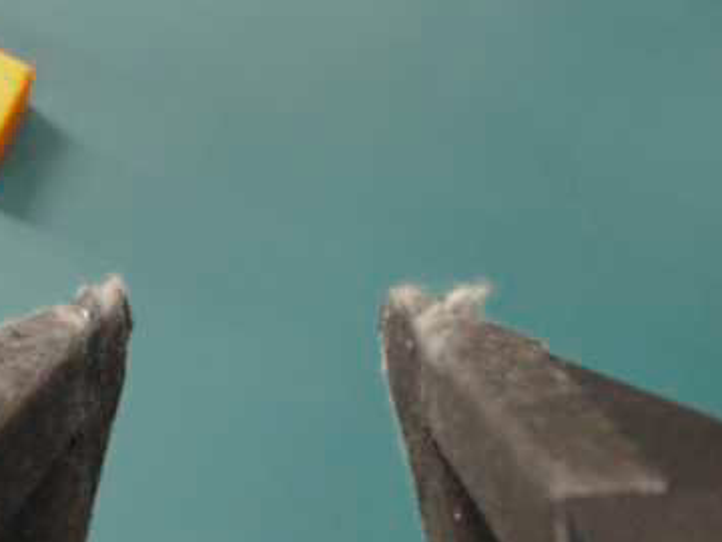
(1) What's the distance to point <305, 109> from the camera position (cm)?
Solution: about 34.7 centimetres
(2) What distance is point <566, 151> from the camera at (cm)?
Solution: about 36.8 centimetres
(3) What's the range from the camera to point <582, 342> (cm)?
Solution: about 35.6 centimetres
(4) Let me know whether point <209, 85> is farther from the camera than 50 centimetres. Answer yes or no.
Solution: no
